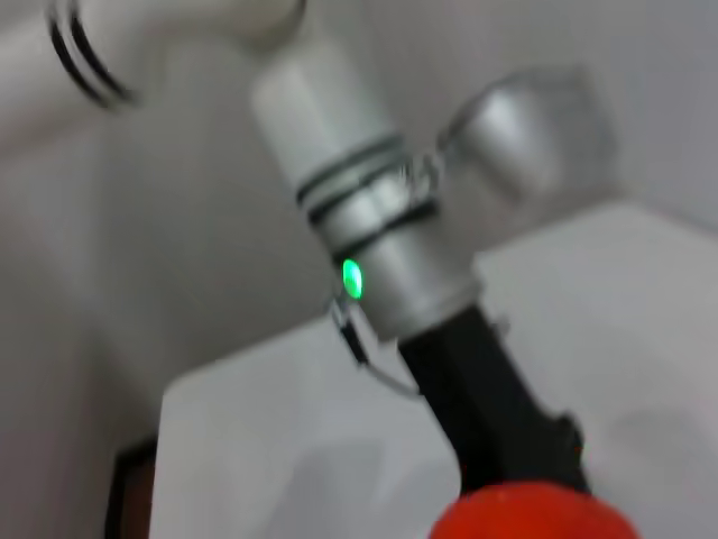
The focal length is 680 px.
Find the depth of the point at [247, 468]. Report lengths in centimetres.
57.7 cm.

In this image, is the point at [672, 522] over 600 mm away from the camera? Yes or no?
No.

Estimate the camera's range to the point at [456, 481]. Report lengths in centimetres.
48.7 cm.

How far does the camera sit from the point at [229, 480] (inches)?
22.5 in.

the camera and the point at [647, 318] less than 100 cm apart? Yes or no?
Yes.

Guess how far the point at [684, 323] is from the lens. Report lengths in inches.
22.5 in.

